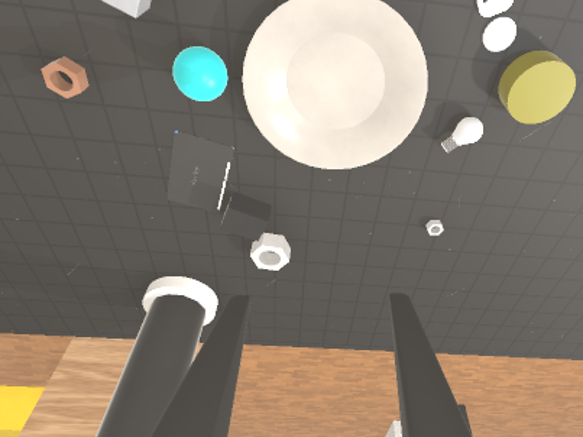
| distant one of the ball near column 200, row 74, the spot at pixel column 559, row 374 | the spot at pixel column 559, row 374 |
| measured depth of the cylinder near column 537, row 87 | 29 centimeters |
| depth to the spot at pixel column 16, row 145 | 40 centimeters |
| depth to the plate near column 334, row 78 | 32 centimeters |
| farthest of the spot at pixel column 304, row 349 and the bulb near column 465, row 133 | the spot at pixel column 304, row 349 |
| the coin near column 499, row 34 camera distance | 29 centimeters |
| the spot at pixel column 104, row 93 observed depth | 36 centimeters |
